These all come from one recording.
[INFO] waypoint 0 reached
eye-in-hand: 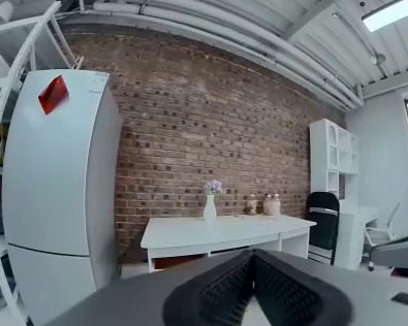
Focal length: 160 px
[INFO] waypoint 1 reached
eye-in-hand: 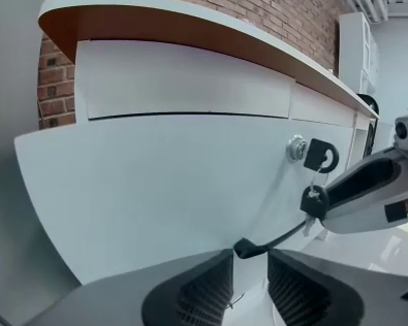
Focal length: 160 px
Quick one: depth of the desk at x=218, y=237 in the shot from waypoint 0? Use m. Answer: 0.82
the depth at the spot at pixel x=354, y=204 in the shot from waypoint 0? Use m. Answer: 1.62
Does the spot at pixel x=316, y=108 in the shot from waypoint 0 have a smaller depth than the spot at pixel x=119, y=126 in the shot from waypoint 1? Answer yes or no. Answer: No
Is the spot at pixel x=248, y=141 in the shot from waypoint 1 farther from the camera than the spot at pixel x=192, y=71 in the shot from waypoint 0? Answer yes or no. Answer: No
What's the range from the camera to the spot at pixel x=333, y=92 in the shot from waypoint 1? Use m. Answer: 0.27
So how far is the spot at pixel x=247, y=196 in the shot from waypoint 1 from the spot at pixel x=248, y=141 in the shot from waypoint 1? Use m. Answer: 0.10
